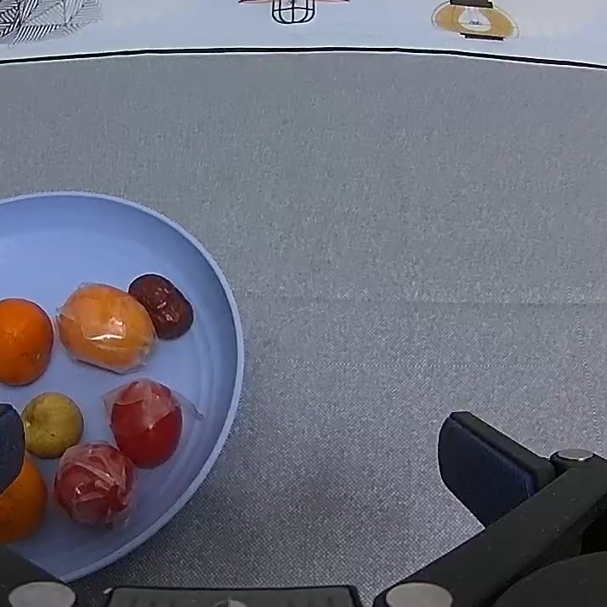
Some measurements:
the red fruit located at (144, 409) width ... 0.03 m
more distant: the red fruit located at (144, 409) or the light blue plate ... the light blue plate
